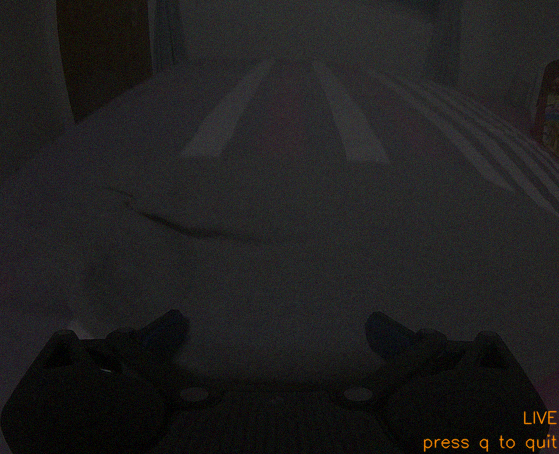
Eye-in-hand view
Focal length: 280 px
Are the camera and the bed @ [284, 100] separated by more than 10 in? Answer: Yes.
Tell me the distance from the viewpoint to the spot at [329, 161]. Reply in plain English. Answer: 11 in from the camera.
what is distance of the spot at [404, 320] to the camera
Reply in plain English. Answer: About 6 in.
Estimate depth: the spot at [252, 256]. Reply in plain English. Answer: 7 in, roughly.
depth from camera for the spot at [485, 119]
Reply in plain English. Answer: Roughly 23 in from the viewpoint.
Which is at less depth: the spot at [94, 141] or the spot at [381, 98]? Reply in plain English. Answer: It's the spot at [94, 141].
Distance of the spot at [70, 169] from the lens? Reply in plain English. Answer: Depth: 11 in.
